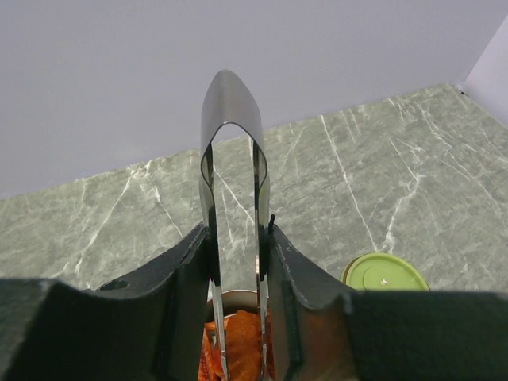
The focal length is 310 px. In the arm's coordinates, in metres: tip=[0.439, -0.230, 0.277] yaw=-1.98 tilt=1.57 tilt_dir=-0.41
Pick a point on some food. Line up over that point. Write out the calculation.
Food: pixel (242, 325)
Going straight down, the gripper lands at: (238, 340)
Error right in the picture: about 0.003 m
Error up in the picture: about 0.013 m
Picture right, in the arm's axes = (cos(yaw), sin(yaw)) = (cos(-1.98), sin(-1.98)) = (-0.398, -0.917)
Picture up, in the arm's axes = (-sin(yaw), cos(yaw)) = (0.917, -0.398)
Move = error right * picture right + error up * picture up = 0.003 * (-0.398, -0.917) + 0.013 * (0.917, -0.398) = (0.011, -0.008) m
New position = tip + move = (0.439, -0.230) + (0.011, -0.008) = (0.450, -0.238) m
Distance to move = sqrt(0.011^2 + (-0.008)^2) = 0.014 m
Lined up to begin with (within 0.02 m)? 0.014 < 0.02, so yes
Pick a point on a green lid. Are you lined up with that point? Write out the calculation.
Green lid: pixel (376, 270)
Going straight down, the gripper lands at: (238, 340)
Error right in the picture: about 0.174 m
Error up in the picture: about 0.098 m
Picture right, in the arm's axes = (cos(yaw), sin(yaw)) = (cos(-1.98), sin(-1.98)) = (-0.398, -0.917)
Picture up, in the arm's axes = (-sin(yaw), cos(yaw)) = (0.917, -0.398)
Move = error right * picture right + error up * picture up = 0.174 * (-0.398, -0.917) + 0.098 * (0.917, -0.398) = (0.021, -0.199) m
New position = tip + move = (0.439, -0.230) + (0.021, -0.199) = (0.460, -0.429) m
Distance to move = sqrt(0.021^2 + (-0.199)^2) = 0.200 m
Lined up (within 0.02 m)? 0.200 >= 0.02, so no
